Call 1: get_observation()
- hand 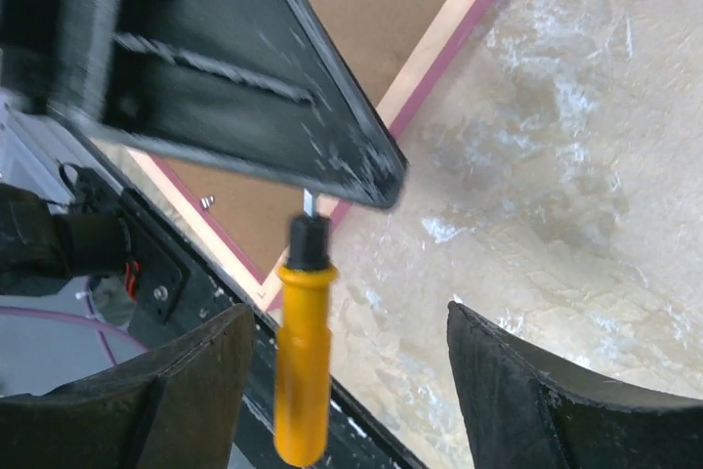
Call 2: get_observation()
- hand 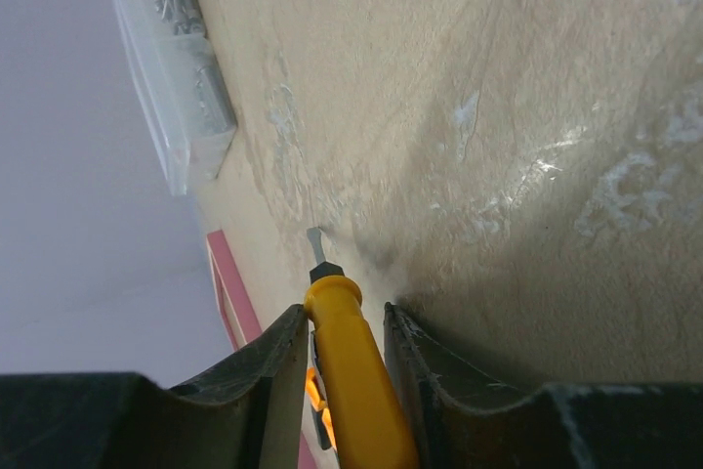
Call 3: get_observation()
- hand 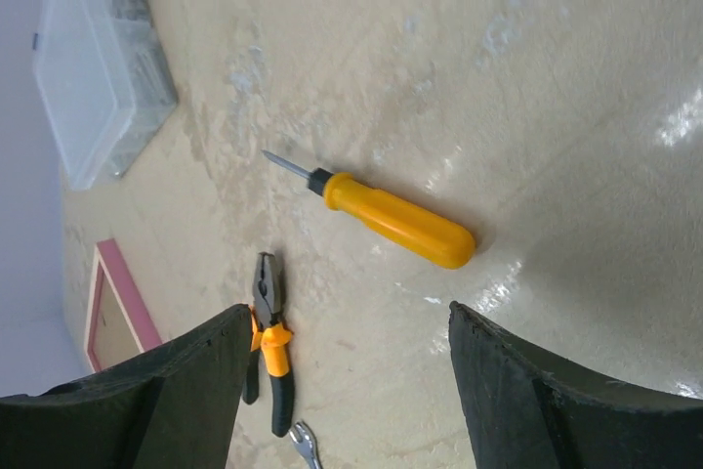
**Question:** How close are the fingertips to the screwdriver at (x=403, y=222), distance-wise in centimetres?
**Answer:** I estimate 4.6 centimetres.

